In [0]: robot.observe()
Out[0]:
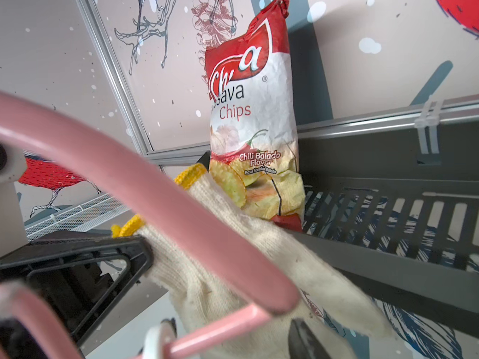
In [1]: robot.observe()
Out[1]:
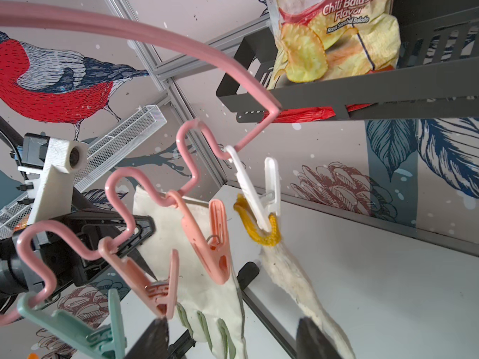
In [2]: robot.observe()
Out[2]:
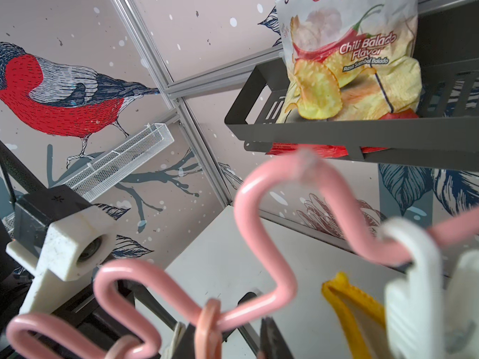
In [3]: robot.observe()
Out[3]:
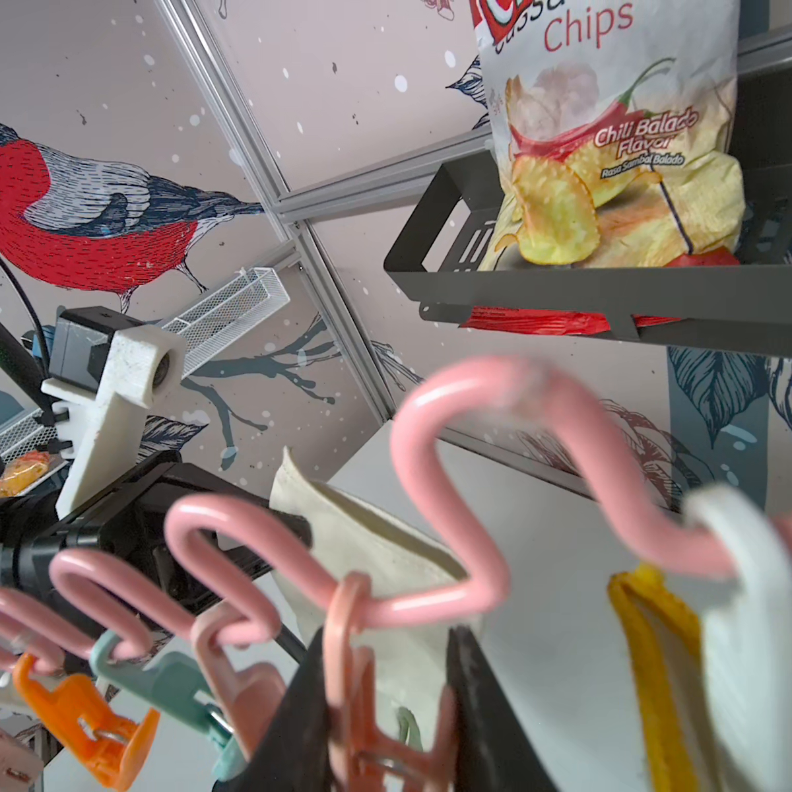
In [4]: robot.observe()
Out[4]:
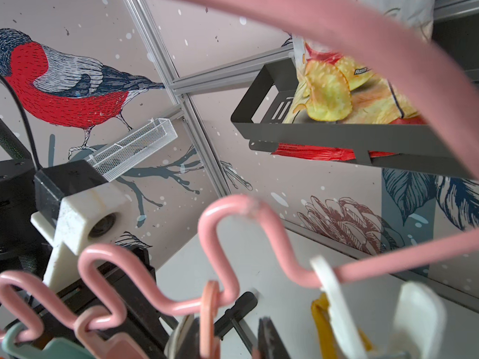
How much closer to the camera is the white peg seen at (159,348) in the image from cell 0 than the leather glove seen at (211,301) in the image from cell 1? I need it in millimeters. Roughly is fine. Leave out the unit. 194
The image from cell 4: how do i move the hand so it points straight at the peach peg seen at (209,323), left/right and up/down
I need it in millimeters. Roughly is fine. 8 left; 11 up
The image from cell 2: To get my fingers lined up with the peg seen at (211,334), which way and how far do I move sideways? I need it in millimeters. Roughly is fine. 6 left
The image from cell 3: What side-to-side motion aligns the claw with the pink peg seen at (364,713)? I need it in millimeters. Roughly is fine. 5 left
